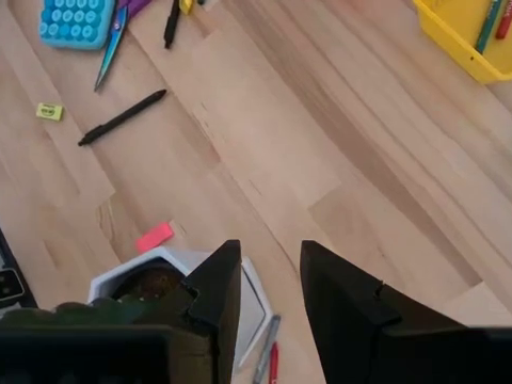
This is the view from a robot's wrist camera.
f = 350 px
Considering only straight-line distance, is the red crayon at column 504, row 27 more than 200 millimeters from the gripper's fingertips? True or false?
True
Judging by the picture, is the gripper right of the black pen at column 100, row 129 or left of it?
Right
Relative to the photo, should the red crayon at column 504, row 27 be pushed down or up so it arrives at the black pen at column 100, row 129?
Down
